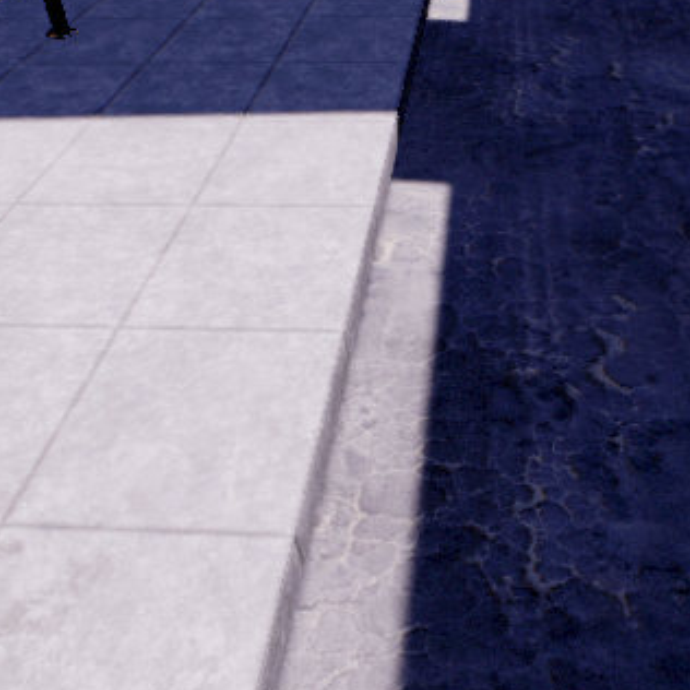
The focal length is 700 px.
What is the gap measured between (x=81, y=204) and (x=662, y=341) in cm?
404

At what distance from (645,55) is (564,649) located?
7.20 m

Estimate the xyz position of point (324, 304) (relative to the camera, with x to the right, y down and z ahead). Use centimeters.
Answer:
(-9, -22, 400)

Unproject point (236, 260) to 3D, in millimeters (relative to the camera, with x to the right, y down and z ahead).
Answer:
(-624, -509, 4413)

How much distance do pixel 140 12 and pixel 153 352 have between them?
19.0 ft

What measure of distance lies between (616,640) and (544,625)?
1.06 feet

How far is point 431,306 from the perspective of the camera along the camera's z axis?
15.4 ft

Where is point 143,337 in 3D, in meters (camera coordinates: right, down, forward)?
(-1.06, -0.04, 3.98)

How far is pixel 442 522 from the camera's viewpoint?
11.4ft

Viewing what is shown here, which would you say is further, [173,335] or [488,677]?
[173,335]

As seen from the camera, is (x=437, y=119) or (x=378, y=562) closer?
(x=378, y=562)

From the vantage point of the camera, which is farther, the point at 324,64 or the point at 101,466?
the point at 324,64

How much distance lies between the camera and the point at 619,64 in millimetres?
7588

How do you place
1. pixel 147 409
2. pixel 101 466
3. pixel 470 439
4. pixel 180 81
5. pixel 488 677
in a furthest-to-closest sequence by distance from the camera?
pixel 180 81
pixel 470 439
pixel 147 409
pixel 101 466
pixel 488 677

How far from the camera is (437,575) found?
10.7 ft

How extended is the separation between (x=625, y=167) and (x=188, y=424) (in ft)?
14.8

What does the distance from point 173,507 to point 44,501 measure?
576 millimetres

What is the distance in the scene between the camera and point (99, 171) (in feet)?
17.9

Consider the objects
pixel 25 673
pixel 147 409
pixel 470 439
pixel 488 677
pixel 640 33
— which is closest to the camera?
pixel 25 673

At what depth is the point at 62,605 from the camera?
112 inches

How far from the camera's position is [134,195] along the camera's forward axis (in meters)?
5.14

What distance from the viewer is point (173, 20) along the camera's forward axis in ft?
25.8

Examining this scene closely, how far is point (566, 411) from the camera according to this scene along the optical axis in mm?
3935
